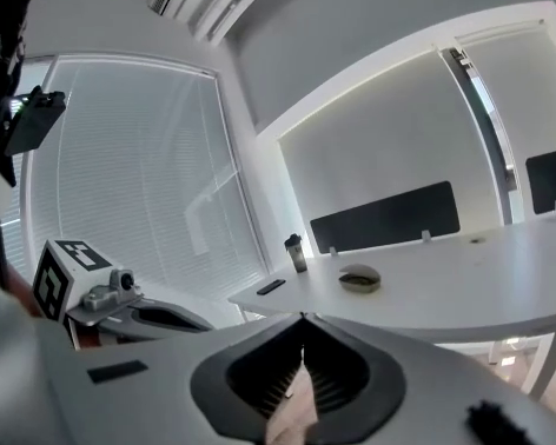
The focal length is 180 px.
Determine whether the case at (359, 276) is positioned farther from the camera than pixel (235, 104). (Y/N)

N.

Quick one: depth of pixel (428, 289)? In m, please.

0.361 m, roughly.

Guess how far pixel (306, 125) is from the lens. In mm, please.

About 1226 mm.

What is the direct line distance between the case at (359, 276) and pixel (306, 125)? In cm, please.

Just about 114.6 cm.

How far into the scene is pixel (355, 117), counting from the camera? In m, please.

Somewhere near 0.965 m.

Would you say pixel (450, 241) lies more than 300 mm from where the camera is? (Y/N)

Y.

